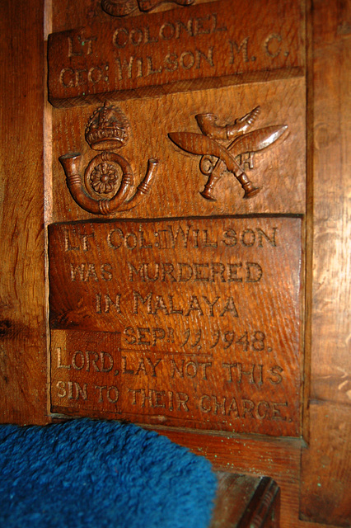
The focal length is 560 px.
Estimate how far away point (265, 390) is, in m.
0.55
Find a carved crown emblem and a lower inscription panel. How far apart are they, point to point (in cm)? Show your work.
Carved crown emblem: at (107, 129), depth ≈ 57.9 cm
Lower inscription panel: at (177, 322), depth ≈ 56.6 cm
Gap in the image plane ≈ 21.3 cm
Depth gap = 57.9 − 56.6 = 1.3 cm
Distance = √(gap in the image plane² + depth gap²) = √(21.3² + 1.3²) = 21.3 cm
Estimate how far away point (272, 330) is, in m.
0.54
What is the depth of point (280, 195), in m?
0.54
